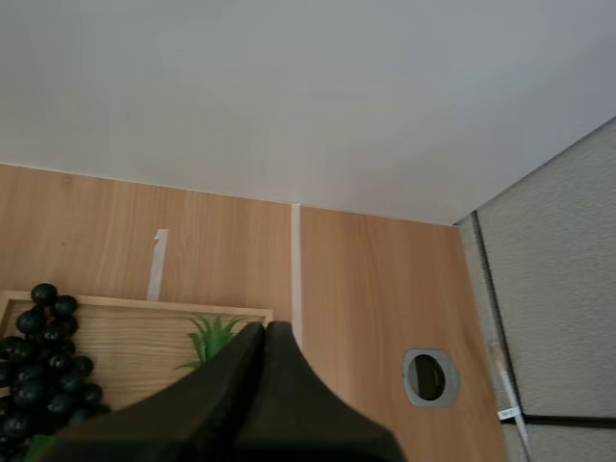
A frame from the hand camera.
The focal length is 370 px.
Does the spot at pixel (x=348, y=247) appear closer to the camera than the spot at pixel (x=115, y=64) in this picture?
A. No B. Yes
A
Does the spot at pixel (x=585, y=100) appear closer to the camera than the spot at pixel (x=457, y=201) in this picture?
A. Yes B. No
A
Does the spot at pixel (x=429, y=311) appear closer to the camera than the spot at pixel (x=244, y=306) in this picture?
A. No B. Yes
A
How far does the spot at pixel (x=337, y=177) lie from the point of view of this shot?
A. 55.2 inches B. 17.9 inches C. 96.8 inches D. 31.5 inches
B
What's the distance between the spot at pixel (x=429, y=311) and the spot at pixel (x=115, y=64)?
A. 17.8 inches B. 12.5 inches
A
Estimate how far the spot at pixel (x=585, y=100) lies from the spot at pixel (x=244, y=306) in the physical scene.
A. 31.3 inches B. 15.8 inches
B
